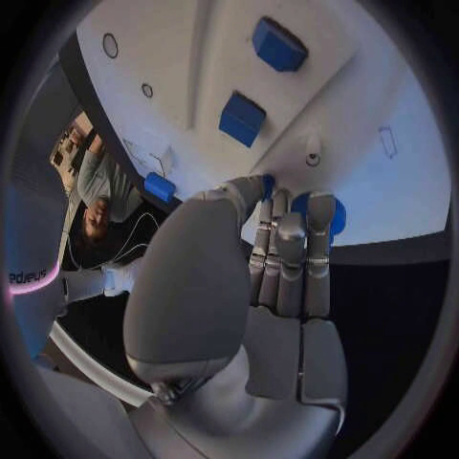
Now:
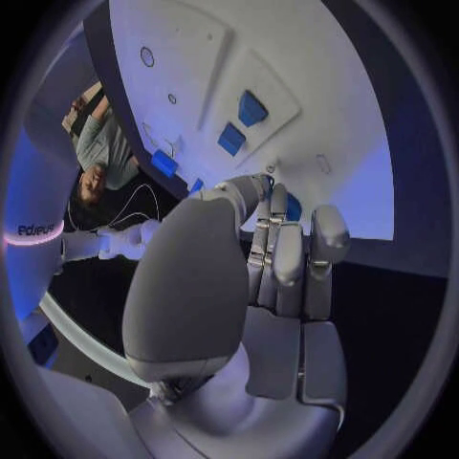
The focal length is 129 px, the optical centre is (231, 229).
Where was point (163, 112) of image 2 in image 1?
[143, 117]
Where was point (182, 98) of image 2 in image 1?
[160, 83]
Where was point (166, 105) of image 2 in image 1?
[143, 103]
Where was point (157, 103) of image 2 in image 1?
[133, 107]
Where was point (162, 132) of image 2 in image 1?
[145, 145]
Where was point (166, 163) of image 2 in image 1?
[160, 184]
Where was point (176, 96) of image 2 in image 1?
[151, 83]
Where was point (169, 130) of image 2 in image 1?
[154, 141]
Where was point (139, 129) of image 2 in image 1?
[127, 152]
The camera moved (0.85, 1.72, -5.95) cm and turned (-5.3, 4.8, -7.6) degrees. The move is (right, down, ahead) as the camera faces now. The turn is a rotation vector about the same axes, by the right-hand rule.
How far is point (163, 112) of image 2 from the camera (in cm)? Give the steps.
Same point in image 1: (143, 117)
Lens distortion: too large to triangulate
Estimated depth ≈ 14.1 cm
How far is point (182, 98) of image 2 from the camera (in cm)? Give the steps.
Same point in image 1: (160, 83)
Lens distortion: too large to triangulate
Estimated depth ≈ 10.8 cm
